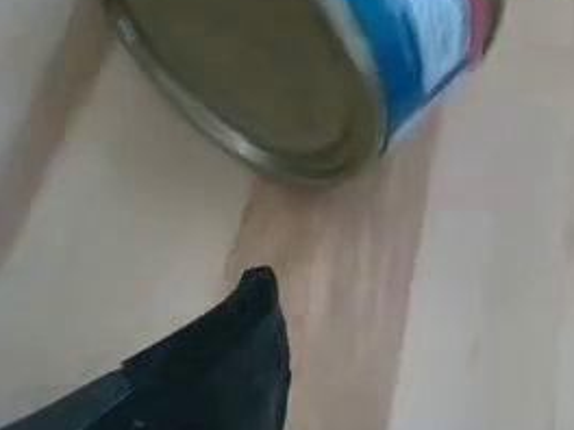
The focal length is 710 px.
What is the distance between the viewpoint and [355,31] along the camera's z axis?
12.9cm

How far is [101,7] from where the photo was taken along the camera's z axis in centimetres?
18.8

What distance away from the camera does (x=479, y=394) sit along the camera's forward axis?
0.552 feet

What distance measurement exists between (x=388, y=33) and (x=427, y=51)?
0.011 metres

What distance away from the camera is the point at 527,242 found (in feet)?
0.624

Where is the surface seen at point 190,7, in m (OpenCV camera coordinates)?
(-0.020, -0.045, 0.156)

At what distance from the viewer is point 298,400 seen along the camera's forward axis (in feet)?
0.520

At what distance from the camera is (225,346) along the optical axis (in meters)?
0.086

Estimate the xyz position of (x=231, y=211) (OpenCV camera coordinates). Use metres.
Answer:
(-0.012, -0.001, 0.174)

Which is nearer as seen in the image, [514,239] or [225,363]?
[225,363]

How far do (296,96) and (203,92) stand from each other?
1.29 inches

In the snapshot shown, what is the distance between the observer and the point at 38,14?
0.185m

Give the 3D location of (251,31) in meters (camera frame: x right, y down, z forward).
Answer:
(-0.007, -0.038, 0.147)

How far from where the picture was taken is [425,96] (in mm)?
144

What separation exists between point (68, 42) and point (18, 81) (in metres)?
0.016

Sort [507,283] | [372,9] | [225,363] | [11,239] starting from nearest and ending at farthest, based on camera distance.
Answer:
1. [225,363]
2. [372,9]
3. [11,239]
4. [507,283]

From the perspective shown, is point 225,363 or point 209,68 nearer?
point 225,363

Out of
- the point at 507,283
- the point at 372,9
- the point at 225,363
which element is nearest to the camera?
the point at 225,363

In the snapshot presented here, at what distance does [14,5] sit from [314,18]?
0.294 feet

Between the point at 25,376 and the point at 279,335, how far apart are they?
66mm

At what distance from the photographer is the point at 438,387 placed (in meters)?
0.167

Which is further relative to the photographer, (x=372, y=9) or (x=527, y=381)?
(x=527, y=381)

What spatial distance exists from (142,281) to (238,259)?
21 mm
